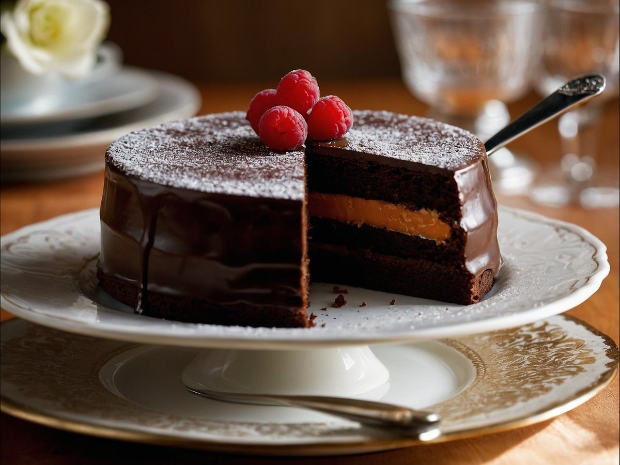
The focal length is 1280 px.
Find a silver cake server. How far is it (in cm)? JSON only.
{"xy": [345, 411], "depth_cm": 43.3}
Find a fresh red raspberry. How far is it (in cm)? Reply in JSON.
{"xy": [282, 128], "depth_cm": 52.0}
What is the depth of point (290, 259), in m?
0.478
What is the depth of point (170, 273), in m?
0.488
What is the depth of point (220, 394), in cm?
46.7
